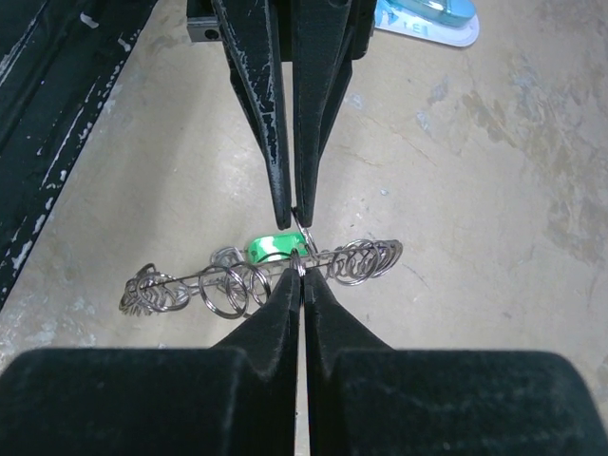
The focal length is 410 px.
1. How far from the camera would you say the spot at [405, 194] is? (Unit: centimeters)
35.8
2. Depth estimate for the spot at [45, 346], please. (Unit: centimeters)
25.0
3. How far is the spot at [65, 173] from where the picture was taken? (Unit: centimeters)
27.5
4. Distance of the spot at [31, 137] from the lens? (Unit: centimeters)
27.2
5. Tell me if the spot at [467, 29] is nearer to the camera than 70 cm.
yes
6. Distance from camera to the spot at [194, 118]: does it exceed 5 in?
yes
